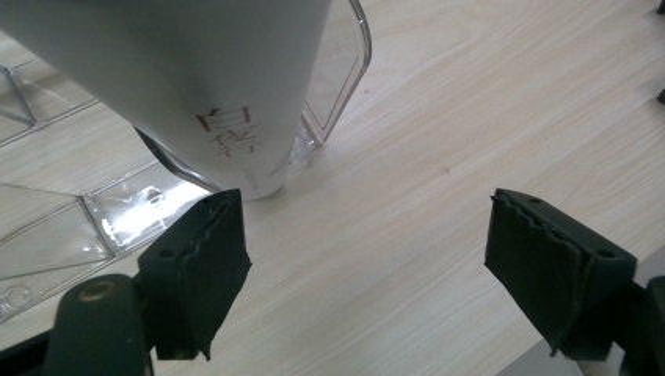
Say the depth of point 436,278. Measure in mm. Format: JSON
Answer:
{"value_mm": 253}
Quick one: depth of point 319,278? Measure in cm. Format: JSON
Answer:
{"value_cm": 23.9}
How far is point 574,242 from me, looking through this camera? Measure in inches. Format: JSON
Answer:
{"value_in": 2.7}
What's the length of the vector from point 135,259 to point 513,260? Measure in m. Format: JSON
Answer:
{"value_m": 0.221}
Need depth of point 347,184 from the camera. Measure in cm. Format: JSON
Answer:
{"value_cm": 24.8}
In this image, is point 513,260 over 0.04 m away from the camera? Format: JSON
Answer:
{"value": true}
